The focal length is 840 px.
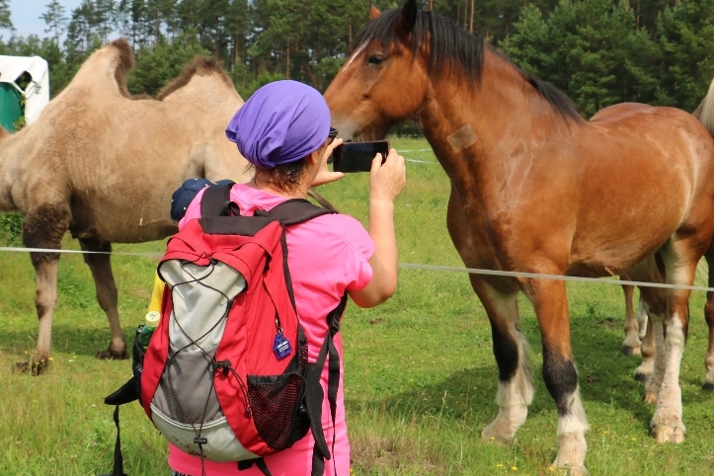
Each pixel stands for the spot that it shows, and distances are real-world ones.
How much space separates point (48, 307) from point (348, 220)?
17.9ft

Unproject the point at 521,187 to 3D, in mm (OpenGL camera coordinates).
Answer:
(880, 272, -4503)

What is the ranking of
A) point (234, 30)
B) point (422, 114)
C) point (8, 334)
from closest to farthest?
point (422, 114), point (8, 334), point (234, 30)

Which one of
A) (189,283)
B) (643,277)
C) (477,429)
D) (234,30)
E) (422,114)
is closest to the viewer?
(189,283)

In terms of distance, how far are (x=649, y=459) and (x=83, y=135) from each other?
16.3 feet

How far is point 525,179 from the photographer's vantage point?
4522 mm

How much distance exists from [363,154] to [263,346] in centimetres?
96

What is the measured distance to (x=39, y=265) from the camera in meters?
6.84

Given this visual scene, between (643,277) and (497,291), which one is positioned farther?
(643,277)

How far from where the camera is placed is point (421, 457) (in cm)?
390

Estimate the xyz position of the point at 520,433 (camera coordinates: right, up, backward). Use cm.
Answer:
(103, -122, -533)

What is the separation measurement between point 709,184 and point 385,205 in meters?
4.31

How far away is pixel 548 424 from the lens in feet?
18.6

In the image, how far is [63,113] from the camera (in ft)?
23.4

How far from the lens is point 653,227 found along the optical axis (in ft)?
17.2

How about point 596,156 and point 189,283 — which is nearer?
point 189,283

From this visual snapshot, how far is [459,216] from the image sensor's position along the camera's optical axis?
15.8 ft

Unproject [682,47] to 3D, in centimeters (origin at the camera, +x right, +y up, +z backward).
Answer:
(1795, 1047, -4633)

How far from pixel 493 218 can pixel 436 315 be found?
4612 mm

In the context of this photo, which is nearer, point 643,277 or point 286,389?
point 286,389

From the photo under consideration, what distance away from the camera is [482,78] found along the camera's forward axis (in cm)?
450

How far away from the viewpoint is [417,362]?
7.21 metres

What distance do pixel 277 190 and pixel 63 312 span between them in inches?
307
